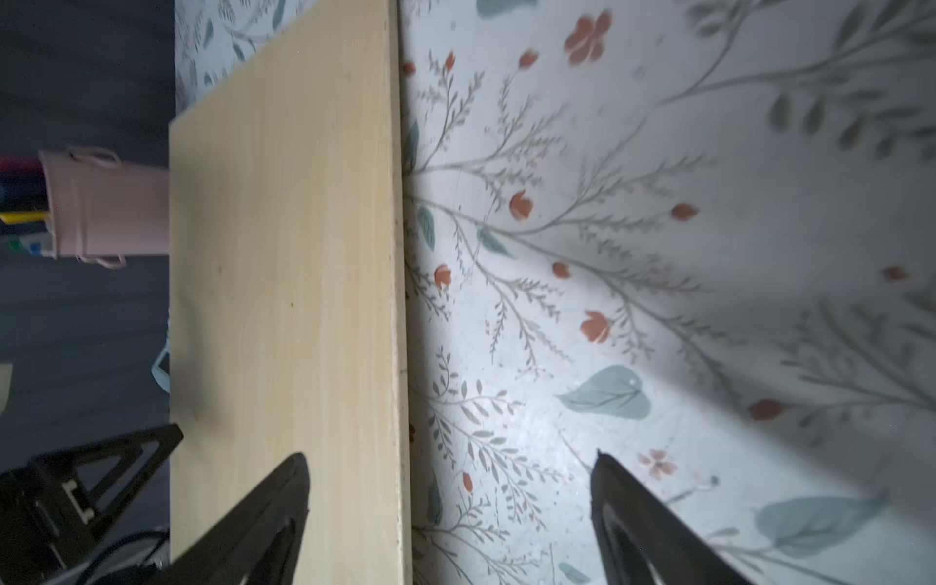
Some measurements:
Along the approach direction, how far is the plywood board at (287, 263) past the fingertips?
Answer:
Roughly 13.3 centimetres.
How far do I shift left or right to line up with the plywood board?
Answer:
For the plywood board: 10.9 centimetres to the left.
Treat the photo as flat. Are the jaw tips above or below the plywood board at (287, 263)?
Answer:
In the photo, the jaw tips are below the plywood board at (287, 263).
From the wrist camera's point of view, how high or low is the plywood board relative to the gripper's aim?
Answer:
0.6 centimetres up in the wrist view.
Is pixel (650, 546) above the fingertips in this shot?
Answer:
No.
